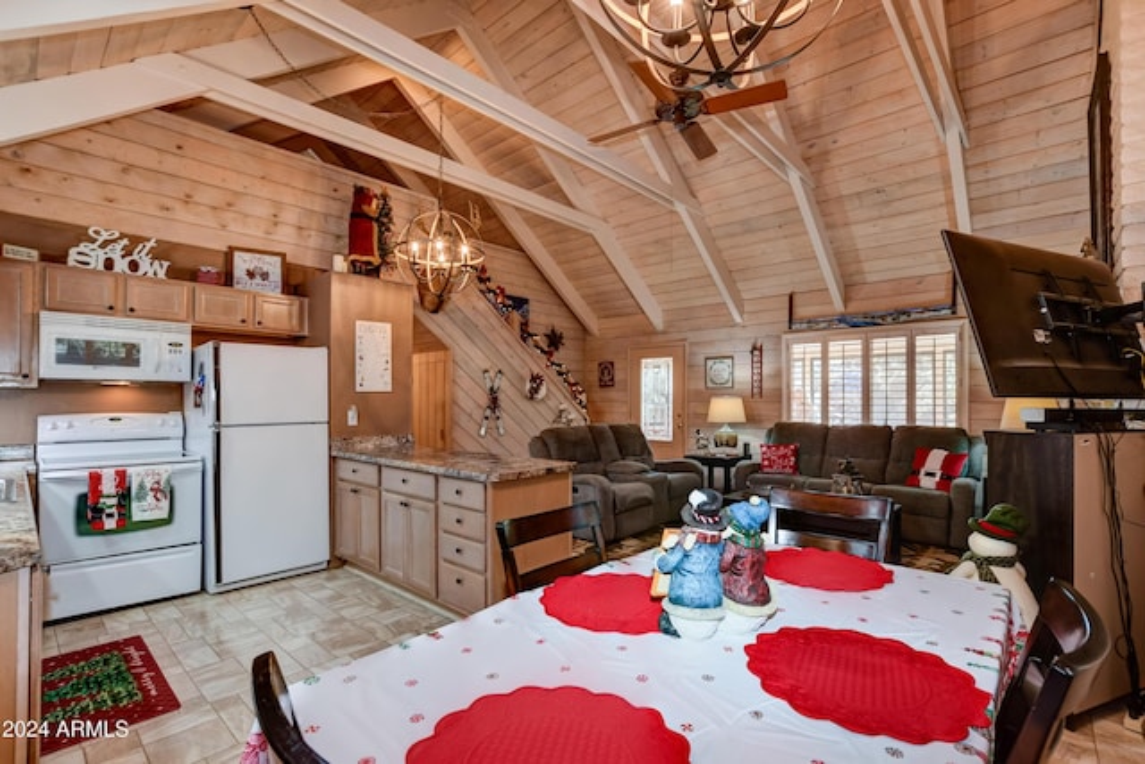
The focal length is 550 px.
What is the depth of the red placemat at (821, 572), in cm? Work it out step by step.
Edge pixels: (766, 561), (893, 580)
True size ~ 38.4 cm
Apparent size = sqrt((893 - 766)**2 + (580 - 561)**2) = 128 px
Depth = focal length * true size / apparent size = 550 * 38.4 / 128 = 165.0 cm
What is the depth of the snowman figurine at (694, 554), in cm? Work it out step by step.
Edge pixels: (691, 491), (689, 638)
True size ~ 30.5 cm
Apparent size = sqrt((691 - 689)**2 + (638 - 491)**2) = 147 px
Depth = focal length * true size / apparent size = 550 * 30.5 / 147 = 114.1 cm
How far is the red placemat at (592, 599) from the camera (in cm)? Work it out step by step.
Edge pixels: (539, 600), (659, 604)
True size ~ 29.2 cm
Apparent size = sqrt((659 - 539)**2 + (604 - 600)**2) = 120 px
Depth = focal length * true size / apparent size = 550 * 29.2 / 120 = 133.8 cm
